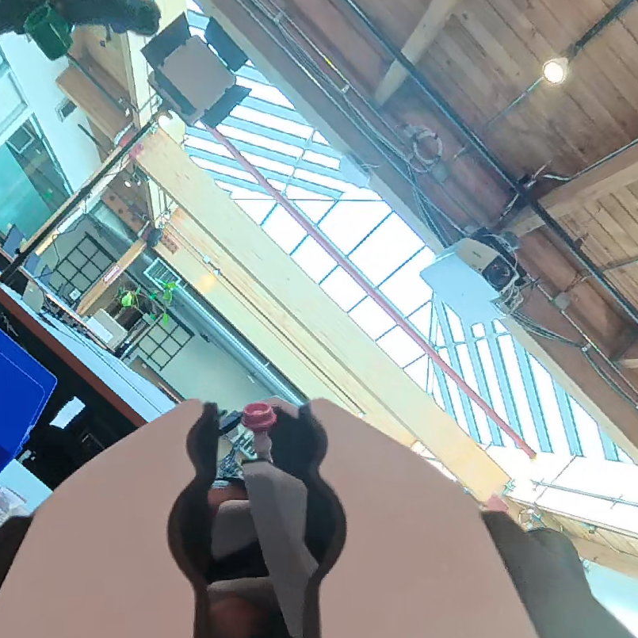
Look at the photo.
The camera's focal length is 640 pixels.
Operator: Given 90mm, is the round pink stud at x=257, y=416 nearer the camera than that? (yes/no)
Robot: no
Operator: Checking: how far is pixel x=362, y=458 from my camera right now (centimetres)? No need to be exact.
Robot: 10cm
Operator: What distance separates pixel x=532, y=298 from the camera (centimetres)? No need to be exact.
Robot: 449cm
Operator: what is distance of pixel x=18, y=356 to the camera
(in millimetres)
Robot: 619mm
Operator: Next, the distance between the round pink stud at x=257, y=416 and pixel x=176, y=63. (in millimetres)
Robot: 2332mm
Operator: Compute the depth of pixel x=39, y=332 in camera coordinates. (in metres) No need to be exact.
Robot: 1.71m
